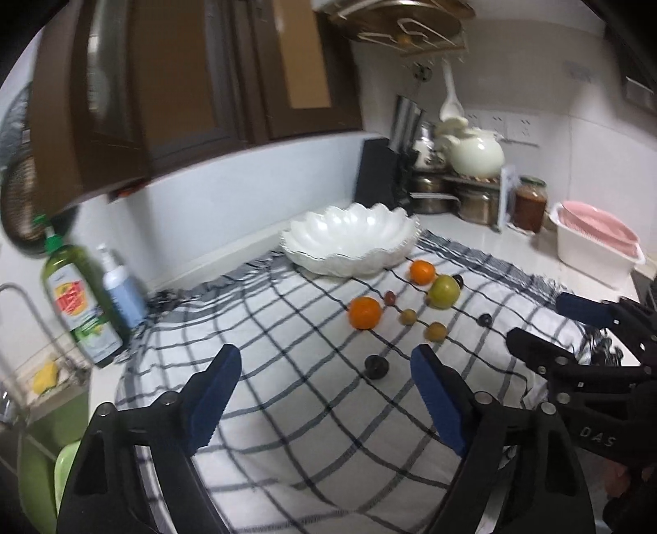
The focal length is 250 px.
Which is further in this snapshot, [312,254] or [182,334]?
[312,254]

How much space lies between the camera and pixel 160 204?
407mm

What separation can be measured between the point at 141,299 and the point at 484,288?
62.8cm

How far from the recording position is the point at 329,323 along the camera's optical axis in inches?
14.15

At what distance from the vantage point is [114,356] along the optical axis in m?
0.32

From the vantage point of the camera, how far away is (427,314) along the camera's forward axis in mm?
342

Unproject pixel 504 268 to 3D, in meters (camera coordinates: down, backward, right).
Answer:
(-0.022, -0.396, 0.341)

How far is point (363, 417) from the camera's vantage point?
0.741 ft

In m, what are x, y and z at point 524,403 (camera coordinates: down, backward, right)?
(0.136, -0.187, 0.218)

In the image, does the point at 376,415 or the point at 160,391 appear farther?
the point at 160,391

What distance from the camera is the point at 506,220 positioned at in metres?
0.56

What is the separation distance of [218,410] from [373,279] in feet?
1.25

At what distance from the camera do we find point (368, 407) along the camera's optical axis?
0.773 ft

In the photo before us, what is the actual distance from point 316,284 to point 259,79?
0.54m

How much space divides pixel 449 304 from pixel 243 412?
30.6 centimetres

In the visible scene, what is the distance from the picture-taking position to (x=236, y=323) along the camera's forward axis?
0.39 m

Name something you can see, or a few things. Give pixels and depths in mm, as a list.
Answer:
- dark plum [376,366]: 260 mm
- bowl [353,238]: 579 mm

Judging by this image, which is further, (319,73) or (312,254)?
(319,73)
